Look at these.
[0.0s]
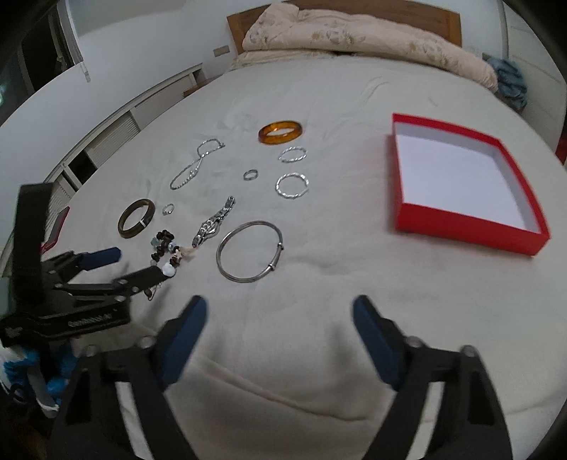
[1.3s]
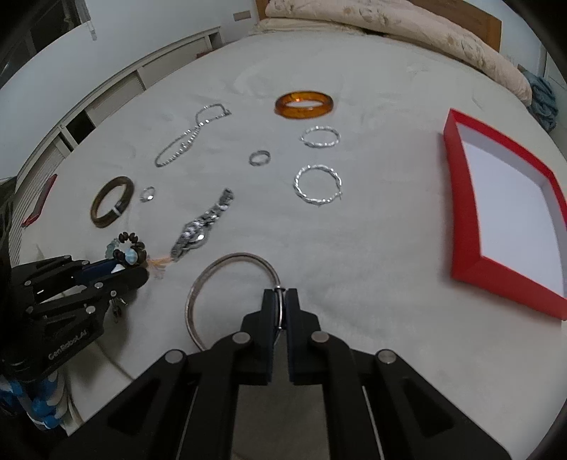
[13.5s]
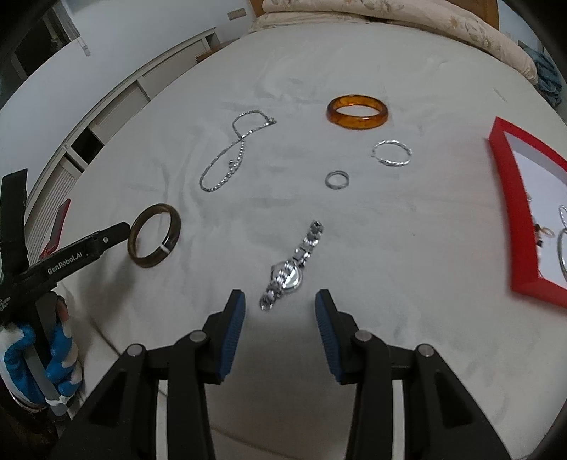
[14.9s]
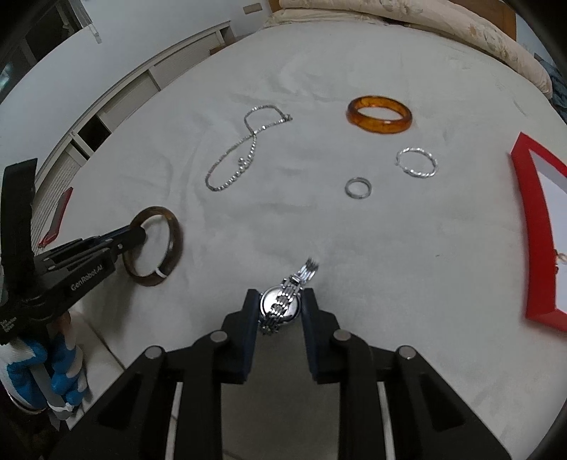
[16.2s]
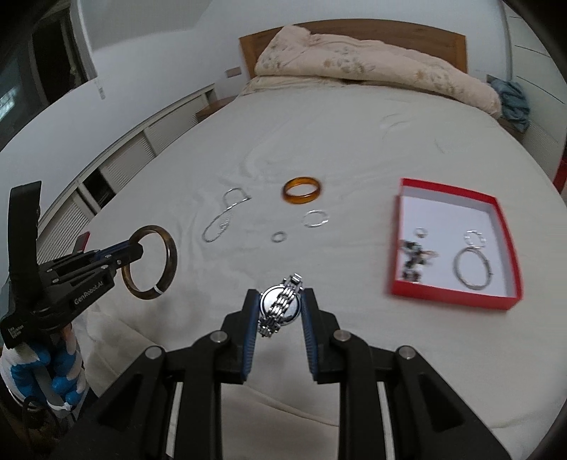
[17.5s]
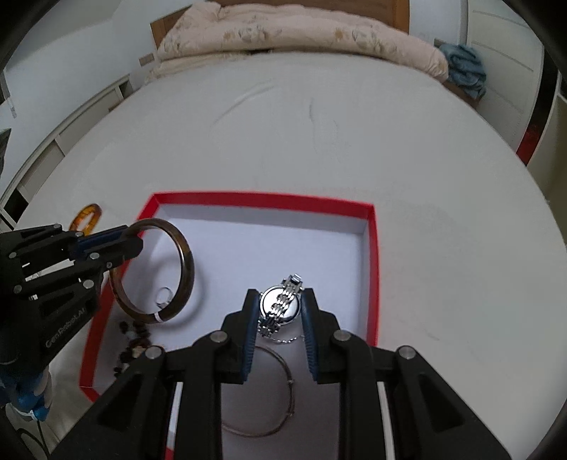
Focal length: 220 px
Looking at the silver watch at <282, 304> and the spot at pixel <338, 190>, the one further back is the spot at pixel <338, 190>.
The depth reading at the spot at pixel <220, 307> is sixteen centimetres.
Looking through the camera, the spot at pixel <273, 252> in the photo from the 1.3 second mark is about fifteen centimetres away.
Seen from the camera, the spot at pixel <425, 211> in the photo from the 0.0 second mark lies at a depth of fifteen centimetres.
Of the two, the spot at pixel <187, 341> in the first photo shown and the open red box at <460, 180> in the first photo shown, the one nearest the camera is the spot at pixel <187, 341> in the first photo shown.
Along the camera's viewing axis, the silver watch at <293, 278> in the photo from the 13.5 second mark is fifteen centimetres out.
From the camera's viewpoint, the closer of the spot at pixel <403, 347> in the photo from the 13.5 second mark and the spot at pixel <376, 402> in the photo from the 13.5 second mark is the spot at pixel <376, 402> in the photo from the 13.5 second mark.
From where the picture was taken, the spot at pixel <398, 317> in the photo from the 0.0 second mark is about fourteen centimetres away.
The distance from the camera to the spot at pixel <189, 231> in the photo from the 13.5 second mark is twenty centimetres.
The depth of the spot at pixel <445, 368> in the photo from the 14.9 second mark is nine centimetres.
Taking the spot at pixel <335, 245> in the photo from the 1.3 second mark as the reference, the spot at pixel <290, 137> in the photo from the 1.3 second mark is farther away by seven centimetres.
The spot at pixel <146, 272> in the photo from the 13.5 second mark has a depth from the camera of nineteen centimetres.
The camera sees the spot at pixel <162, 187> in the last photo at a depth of twenty-five centimetres.
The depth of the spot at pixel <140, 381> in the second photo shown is five centimetres.
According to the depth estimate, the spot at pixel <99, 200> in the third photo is thirty-one centimetres from the camera.
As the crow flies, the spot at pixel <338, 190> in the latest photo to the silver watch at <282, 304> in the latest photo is fourteen centimetres.
